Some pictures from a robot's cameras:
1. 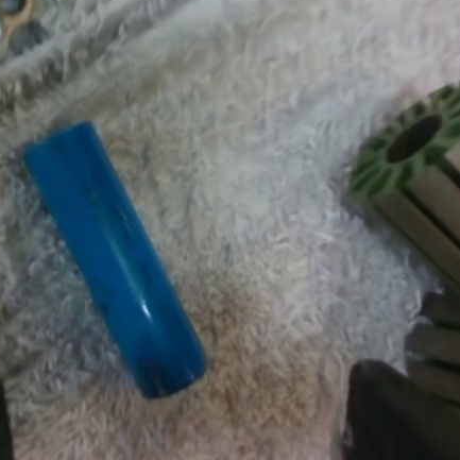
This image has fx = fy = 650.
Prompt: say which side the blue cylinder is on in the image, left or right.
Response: Left.

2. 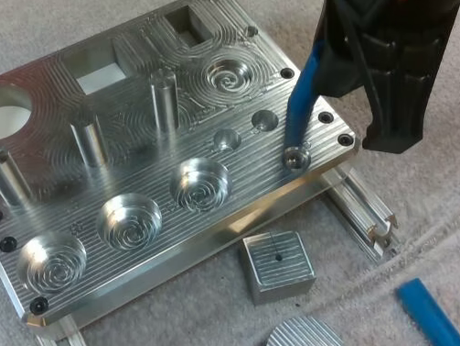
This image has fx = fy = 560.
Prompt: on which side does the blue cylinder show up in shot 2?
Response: Right.

